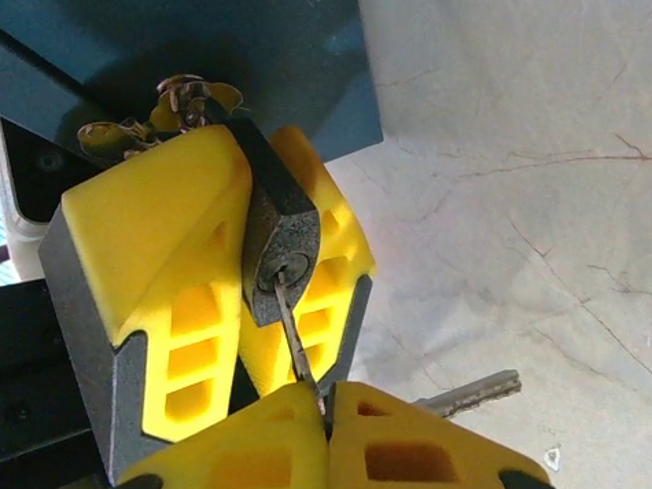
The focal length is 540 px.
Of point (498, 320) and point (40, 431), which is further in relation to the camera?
point (498, 320)

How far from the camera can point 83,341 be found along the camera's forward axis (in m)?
0.106

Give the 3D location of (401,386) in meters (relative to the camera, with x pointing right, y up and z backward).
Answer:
(0.034, -0.064, -0.247)

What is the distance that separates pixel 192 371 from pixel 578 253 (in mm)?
90

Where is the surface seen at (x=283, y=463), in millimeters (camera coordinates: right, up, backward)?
(-6, -29, -73)

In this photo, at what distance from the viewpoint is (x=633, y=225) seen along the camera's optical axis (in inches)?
4.31

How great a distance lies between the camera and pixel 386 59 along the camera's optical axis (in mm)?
185

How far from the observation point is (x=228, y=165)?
9.6 centimetres

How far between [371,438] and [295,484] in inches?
0.54

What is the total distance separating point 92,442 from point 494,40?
0.467 ft

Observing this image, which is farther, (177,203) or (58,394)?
(58,394)

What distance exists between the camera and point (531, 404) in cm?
15.8

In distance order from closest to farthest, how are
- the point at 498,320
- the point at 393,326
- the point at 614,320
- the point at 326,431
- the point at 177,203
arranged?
1. the point at 326,431
2. the point at 177,203
3. the point at 614,320
4. the point at 498,320
5. the point at 393,326

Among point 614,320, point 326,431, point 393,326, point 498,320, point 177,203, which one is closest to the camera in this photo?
point 326,431

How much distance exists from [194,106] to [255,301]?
0.154 feet

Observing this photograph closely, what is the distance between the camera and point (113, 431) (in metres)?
0.104

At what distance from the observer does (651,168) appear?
0.102 metres

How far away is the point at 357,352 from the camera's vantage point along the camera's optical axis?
0.291 metres

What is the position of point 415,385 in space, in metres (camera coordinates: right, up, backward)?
(0.038, -0.059, -0.232)

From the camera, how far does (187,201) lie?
9.5 centimetres

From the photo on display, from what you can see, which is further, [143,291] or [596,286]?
[596,286]

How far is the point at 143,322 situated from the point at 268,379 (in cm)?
4.2

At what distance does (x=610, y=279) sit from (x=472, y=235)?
0.163 feet
